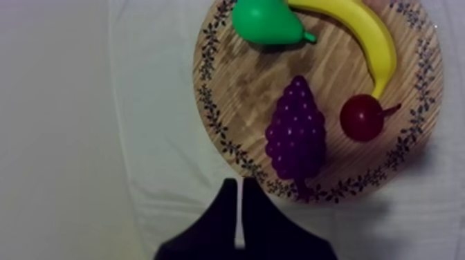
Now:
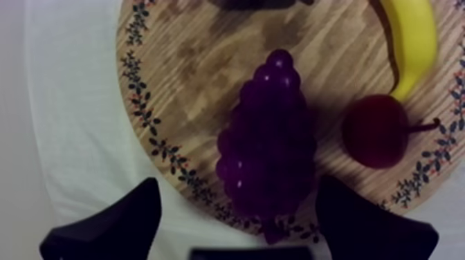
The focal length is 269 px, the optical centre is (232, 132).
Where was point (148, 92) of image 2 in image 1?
[218, 110]
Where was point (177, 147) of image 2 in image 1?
[240, 145]
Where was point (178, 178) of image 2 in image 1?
[241, 166]
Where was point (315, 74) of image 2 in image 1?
[322, 88]
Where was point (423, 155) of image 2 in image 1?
[401, 131]
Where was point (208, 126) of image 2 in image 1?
[260, 128]
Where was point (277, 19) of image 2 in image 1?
[296, 56]
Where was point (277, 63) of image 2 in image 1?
[297, 83]
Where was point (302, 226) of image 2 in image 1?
[326, 191]
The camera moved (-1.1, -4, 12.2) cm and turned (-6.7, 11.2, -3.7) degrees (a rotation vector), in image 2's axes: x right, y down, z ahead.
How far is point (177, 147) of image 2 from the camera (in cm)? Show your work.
Same point in image 1: (240, 145)
Lens distortion: small
With the camera's turn undone = (240, 145) rotated by (6.7, -11.2, 3.7) degrees = (187, 112)
Parallax in y = 112 - 147 = -35 px
Pixels from centre = 112 - 132 = -20 px
Depth = (focal length * move down - pixels from centre * move ahead) / parallax = (269 * (-4) - (-20) * 12.2) / (-35) = (-1076 - (-244)) / (-35) = -832 / (-35) = 23.8 cm
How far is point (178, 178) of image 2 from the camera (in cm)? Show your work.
Same point in image 1: (241, 166)
Lens distortion: small
With the camera's turn undone = (241, 166) rotated by (6.7, -11.2, 3.7) degrees = (187, 133)
Parallax in y = 133 - 178 = -45 px
Pixels from centre = 133 - 132 = 1 px
Depth = (focal length * move down - pixels from centre * move ahead) / parallax = (269 * (-4) - 1 * 12.2) / (-45) = (-1076 - 12.2) / (-45) = -1088.2 / (-45) = 24.2 cm
